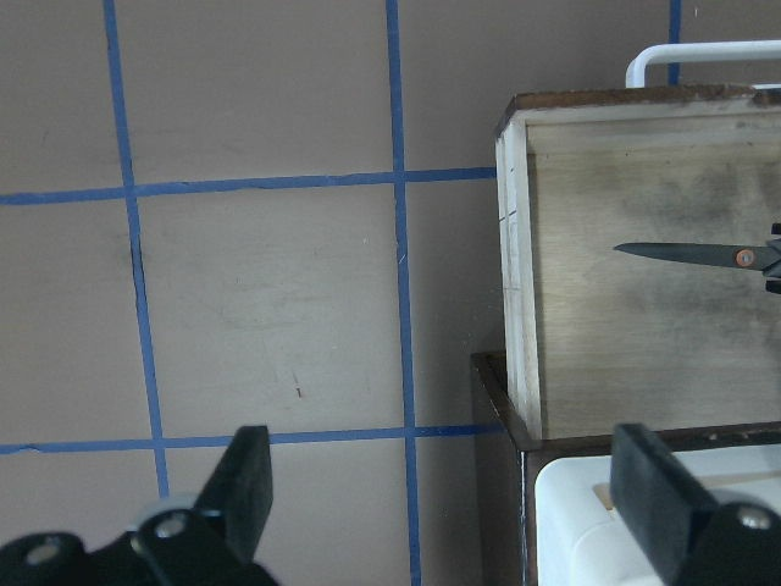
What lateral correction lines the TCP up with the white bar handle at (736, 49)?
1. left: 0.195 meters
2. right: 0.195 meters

2.

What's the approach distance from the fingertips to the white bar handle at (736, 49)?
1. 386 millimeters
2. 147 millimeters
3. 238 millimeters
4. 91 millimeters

3.

